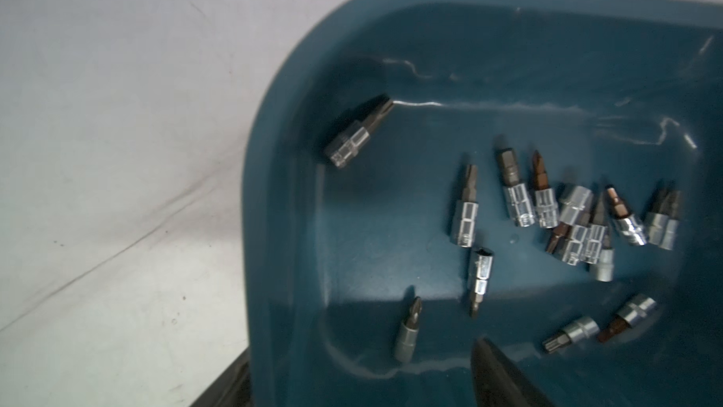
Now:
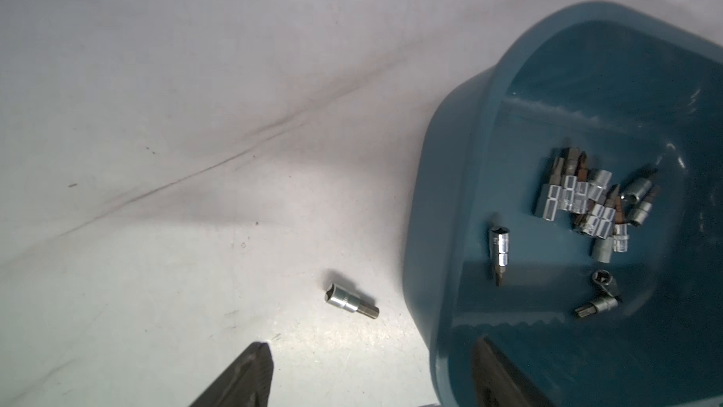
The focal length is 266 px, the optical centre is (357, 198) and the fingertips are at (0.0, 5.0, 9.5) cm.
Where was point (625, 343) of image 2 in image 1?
[621, 377]
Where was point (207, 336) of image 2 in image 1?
out of view
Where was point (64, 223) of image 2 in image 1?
out of view
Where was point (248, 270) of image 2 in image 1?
[184, 344]
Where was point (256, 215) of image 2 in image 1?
[182, 290]
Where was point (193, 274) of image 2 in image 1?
[128, 355]
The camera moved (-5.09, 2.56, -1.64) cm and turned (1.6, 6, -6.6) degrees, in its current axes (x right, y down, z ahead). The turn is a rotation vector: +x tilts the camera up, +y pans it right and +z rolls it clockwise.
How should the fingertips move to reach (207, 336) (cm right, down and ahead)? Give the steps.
In image 1: out of view, so can't triangulate
Estimated depth ~ 13.8 cm
Right of the camera ~ -7.8 cm
Down from the camera ~ 6.7 cm
From the fingertips = (right, down, depth) - fingertips = (-7.8, 6.7, 13.8) - (0.0, 5.0, 9.5) = (-7.8, 1.7, 4.3) cm
Would closing now pinch that exact spot? no
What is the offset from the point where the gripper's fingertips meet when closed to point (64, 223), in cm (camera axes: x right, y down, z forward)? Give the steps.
In image 1: out of view, so can't triangulate
Estimated depth ~ 11.3 cm
Right of the camera = (x - centre x) * depth / focal length = (64 - 357) * 11.3 / 266 = -12.4 cm
Down from the camera = (y - centre y) * depth / focal length = (223 - 198) * 11.3 / 266 = 1.1 cm
From the fingertips = (right, down, depth) - fingertips = (-12.4, 1.1, 11.3) - (0.0, 5.0, 9.5) = (-12.4, -3.9, 1.8) cm
Would closing now pinch that exact spot? no
